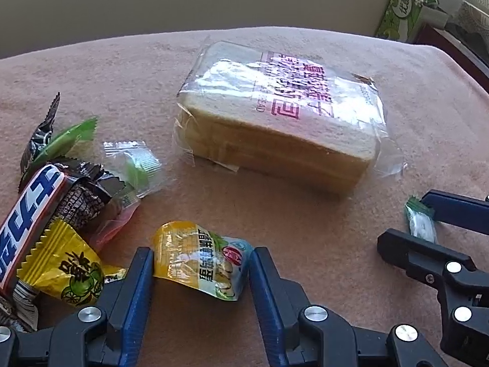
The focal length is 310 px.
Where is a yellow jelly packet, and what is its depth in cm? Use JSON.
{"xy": [193, 256], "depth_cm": 11.0}
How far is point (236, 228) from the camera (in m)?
0.14
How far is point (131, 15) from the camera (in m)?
0.56
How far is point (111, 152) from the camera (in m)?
0.14
